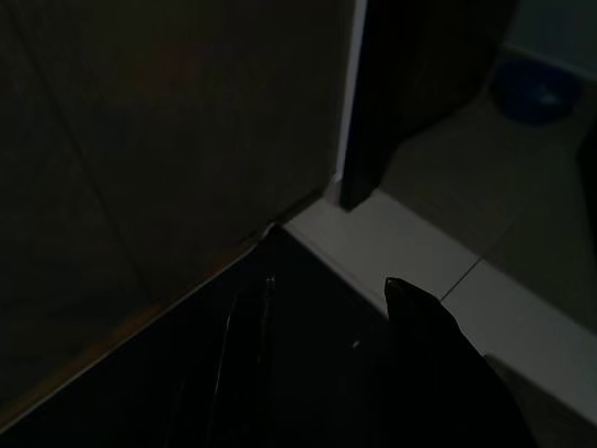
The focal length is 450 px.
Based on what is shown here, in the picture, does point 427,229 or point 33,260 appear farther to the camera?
point 427,229

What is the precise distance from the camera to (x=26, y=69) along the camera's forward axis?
45.2cm

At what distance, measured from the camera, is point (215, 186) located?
775 millimetres

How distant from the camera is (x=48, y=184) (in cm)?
54.5

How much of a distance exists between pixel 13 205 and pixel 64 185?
0.200ft

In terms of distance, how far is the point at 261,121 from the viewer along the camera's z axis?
75.9cm

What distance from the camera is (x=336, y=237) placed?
3.392ft

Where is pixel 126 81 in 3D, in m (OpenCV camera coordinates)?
(-0.211, -0.174, 0.537)

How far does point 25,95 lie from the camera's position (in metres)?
0.466

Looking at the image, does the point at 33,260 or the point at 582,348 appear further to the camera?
the point at 582,348

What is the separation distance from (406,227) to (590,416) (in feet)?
1.662

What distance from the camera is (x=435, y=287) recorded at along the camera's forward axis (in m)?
0.948

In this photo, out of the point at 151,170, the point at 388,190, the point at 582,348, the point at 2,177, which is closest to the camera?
the point at 2,177

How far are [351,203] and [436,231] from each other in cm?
21.3

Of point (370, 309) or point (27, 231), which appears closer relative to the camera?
point (27, 231)

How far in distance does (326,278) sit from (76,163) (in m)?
0.569

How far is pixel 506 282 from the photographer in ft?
3.153

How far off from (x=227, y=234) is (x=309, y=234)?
22.2cm

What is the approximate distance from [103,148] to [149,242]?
0.697 ft

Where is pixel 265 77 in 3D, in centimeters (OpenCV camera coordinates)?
(-5.3, -23.3, 70.4)

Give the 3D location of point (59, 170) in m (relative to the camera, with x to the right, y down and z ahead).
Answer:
(-0.298, -0.067, 0.544)

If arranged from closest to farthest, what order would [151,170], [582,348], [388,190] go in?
[151,170]
[582,348]
[388,190]

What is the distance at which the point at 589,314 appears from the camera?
0.919 meters
